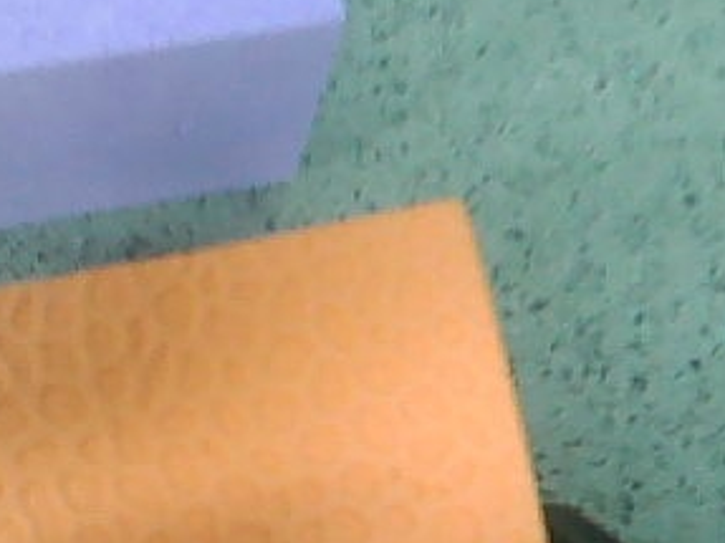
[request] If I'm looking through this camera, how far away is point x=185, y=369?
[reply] 98 mm
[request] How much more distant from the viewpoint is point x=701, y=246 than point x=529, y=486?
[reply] 126 mm
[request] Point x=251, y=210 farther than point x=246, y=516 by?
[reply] 121 mm
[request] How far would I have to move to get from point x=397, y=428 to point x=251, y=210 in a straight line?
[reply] 121 mm
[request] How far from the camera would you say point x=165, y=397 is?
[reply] 97 mm
